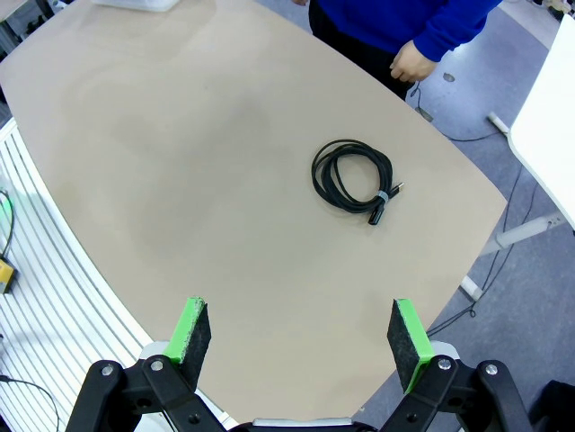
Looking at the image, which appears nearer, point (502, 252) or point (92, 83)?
point (92, 83)

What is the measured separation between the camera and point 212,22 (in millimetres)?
610

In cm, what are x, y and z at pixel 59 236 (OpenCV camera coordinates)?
(-51.5, 2.9, 60.7)

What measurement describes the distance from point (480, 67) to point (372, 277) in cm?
208.4

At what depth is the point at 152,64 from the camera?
0.571 meters

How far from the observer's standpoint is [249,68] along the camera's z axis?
573 millimetres

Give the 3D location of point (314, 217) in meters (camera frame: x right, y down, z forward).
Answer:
(0.040, -0.009, 0.498)

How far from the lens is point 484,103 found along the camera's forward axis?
1673 mm

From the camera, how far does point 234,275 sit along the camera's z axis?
1.535 ft

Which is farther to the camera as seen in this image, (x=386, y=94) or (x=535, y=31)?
(x=535, y=31)

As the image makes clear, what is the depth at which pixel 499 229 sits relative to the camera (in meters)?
1.446

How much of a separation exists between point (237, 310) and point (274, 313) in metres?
0.053

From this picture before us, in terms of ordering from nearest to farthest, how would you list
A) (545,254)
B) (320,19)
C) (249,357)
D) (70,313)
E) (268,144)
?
(249,357) < (268,144) < (70,313) < (320,19) < (545,254)

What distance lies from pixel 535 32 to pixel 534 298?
244.7 centimetres

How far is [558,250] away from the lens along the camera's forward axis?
55.91 inches

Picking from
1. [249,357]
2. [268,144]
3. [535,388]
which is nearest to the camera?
[249,357]

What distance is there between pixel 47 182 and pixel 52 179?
0.014 metres

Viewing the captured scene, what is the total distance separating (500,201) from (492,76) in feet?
6.037

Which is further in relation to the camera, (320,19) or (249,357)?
(320,19)

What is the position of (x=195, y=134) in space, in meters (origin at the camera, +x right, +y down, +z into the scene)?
(-0.158, -0.151, 0.528)

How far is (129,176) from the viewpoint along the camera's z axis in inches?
19.75

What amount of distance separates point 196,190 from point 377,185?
293 millimetres

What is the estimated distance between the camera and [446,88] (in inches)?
66.33
